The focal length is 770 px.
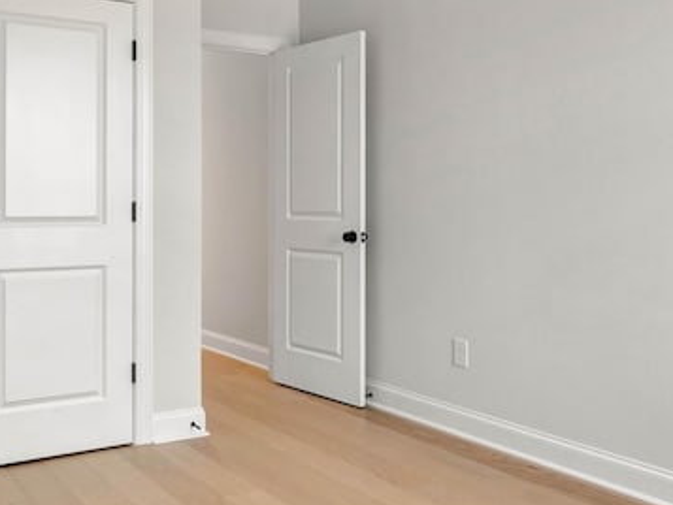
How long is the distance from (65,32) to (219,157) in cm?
282

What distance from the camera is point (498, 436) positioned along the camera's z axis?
347 cm

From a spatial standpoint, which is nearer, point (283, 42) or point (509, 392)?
point (509, 392)

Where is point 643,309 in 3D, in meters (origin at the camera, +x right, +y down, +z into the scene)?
(1.12, 0.21, 2.96)

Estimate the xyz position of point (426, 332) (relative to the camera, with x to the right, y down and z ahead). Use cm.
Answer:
(44, 40, 386)

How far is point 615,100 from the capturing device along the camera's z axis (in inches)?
119

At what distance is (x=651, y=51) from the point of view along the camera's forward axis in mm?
2915

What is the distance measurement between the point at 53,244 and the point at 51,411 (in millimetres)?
695

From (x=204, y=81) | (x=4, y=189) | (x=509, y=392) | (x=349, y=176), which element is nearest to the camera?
(x=4, y=189)

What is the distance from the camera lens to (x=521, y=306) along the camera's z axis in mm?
3412

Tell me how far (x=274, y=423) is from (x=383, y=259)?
1041 millimetres

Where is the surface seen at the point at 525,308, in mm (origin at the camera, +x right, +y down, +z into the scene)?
(799, 240, 3395)

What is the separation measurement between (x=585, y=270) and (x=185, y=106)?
5.97 feet

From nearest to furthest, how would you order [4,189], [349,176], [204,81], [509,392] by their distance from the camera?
1. [4,189]
2. [509,392]
3. [349,176]
4. [204,81]

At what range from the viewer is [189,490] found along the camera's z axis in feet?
9.05

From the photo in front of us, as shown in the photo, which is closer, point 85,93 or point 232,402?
point 85,93

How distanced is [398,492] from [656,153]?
1539mm

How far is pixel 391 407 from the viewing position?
404 centimetres

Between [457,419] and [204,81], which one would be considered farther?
[204,81]

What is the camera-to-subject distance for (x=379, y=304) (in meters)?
4.13

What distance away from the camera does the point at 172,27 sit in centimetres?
337

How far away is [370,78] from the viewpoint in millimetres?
4163

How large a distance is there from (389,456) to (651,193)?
4.77 feet
